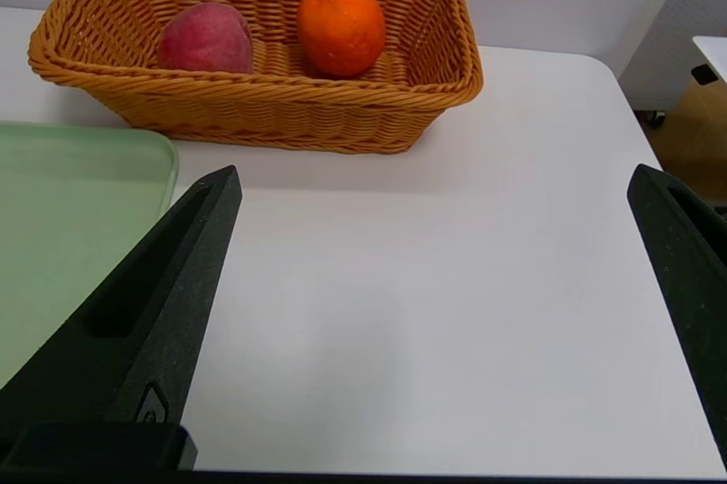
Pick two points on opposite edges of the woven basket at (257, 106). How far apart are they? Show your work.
Real size ~ 29.6 cm
Opposite edges: (40, 18), (481, 68)
Size in pixels = sqrt((481 - 40)**2 + (68 - 18)**2) = 444 px
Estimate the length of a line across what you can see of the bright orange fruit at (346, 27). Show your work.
Real size ~ 7.0 cm
Opposite edges: (298, 27), (386, 27)
Size in pixels = 386 - 298 = 88 px
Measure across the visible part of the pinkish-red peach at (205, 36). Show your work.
Real size ~ 6.0 cm
Opposite edges: (161, 35), (250, 38)
Size in pixels = sqrt((250 - 161)**2 + (38 - 35)**2) = 89 px
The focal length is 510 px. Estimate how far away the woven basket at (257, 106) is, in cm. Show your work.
Distance = focal length * real size / size in pixels = 510 * 29.6 / 444 = 34.0 cm
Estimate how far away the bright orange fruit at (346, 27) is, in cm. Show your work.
Distance = focal length * real size / size in pixels = 510 * 7.0 / 88 = 40.6 cm
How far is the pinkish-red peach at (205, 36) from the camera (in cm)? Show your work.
Distance = focal length * real size / size in pixels = 510 * 6.0 / 89 = 34.4 cm
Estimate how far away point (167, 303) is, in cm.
8.6
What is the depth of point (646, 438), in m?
0.30
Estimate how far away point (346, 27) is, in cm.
39.6
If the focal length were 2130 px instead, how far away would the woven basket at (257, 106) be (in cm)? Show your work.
Distance = focal length * real size / size in pixels = 2130 * 29.6 / 444 = 142.0 cm
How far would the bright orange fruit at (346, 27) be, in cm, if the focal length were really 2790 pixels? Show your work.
Distance = focal length * real size / size in pixels = 2790 * 7.0 / 88 = 221.9 cm
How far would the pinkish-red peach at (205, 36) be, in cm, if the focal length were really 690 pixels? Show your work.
Distance = focal length * real size / size in pixels = 690 * 6.0 / 89 = 46.5 cm
